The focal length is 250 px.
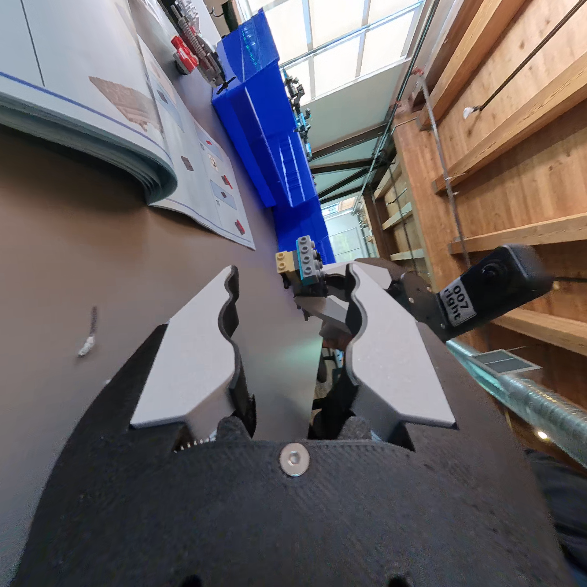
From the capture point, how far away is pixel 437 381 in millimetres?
70

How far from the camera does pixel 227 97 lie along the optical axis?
320 mm

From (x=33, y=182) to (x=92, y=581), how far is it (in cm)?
11.7

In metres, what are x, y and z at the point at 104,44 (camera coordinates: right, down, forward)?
(-0.075, -0.099, 0.098)

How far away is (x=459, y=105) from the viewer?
3.86 metres

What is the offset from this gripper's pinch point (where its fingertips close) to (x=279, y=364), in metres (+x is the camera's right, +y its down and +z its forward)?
(-0.017, 0.105, 0.155)

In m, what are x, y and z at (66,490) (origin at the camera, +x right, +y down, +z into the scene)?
(-0.046, 0.040, 0.049)

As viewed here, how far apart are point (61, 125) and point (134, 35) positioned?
7.6 centimetres

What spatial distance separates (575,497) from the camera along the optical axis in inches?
10.77

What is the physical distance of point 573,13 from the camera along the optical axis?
6.989 ft

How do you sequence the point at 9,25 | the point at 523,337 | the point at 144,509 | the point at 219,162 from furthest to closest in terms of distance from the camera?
the point at 523,337, the point at 219,162, the point at 9,25, the point at 144,509

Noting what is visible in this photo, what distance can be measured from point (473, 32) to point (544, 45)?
2.633 ft

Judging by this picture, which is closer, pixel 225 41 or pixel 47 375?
pixel 47 375

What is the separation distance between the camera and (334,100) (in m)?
4.07

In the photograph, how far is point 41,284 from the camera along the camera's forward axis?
8.3cm

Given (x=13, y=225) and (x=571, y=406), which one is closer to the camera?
(x=13, y=225)

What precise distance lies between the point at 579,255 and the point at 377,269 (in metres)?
3.91

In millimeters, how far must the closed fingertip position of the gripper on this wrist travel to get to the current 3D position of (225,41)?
542

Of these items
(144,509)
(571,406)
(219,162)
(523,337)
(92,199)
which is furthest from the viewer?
(523,337)

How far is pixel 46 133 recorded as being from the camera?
8.4cm

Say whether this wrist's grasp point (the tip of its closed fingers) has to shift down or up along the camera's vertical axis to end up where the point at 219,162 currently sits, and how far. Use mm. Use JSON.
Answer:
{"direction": "up", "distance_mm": 140}

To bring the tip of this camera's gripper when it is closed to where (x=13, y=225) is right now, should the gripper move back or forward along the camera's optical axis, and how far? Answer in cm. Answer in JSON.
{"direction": "back", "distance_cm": 7.2}

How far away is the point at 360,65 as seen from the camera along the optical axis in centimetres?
356.9

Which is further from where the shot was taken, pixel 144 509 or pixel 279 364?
pixel 279 364

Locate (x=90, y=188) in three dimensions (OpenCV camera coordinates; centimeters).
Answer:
(-9.2, -4.7, 11.2)

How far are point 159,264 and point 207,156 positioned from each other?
173 mm

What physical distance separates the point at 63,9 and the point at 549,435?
386.9cm
